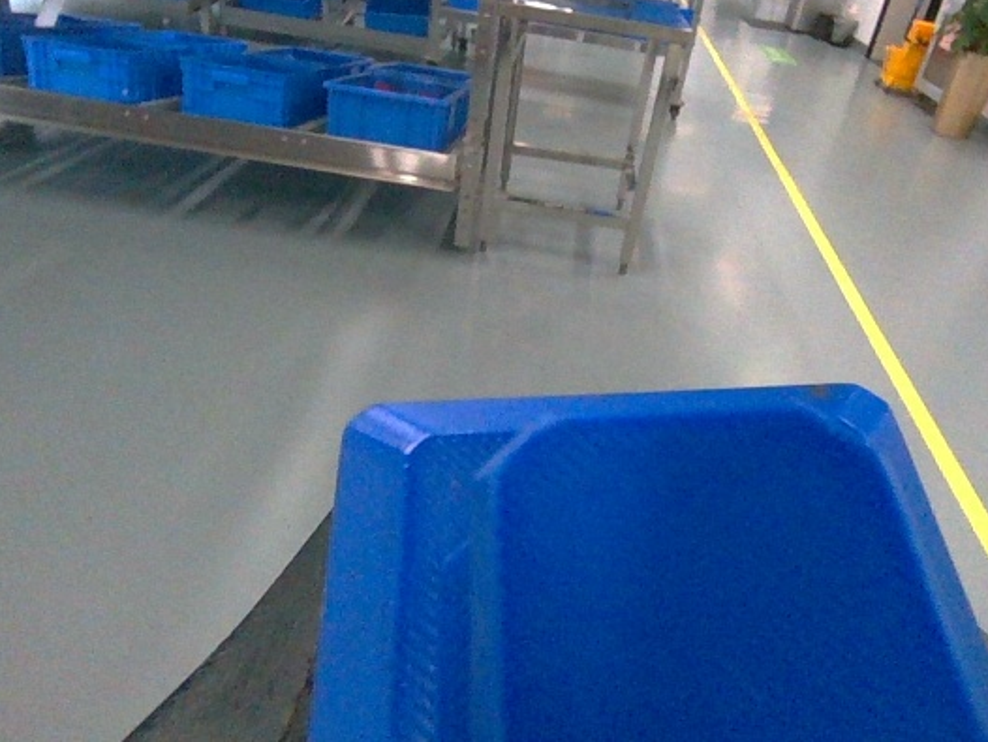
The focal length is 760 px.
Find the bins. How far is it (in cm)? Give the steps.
Location: (399, 104)
Endpoints: (328, 97), (466, 113)
Apparent size = sqrt((466 - 328)**2 + (113 - 97)**2) = 139 px
True size ~ 41.4 cm
Depth = focal length * true size / apparent size = 760 * 41.4 / 139 = 226.4 cm
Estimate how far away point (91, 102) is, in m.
2.126
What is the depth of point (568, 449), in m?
0.063
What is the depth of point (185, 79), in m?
2.166
